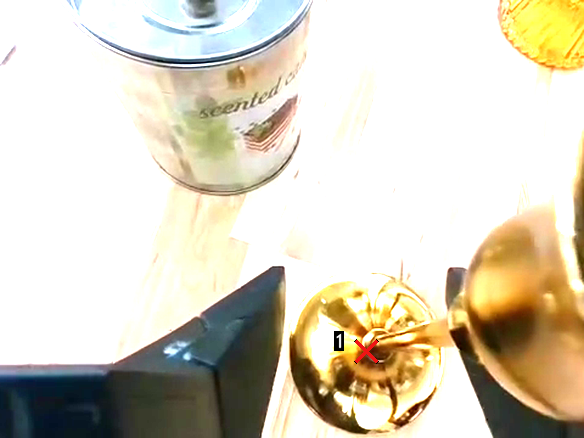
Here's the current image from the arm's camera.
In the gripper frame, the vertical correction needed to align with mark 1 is 2 inches down.
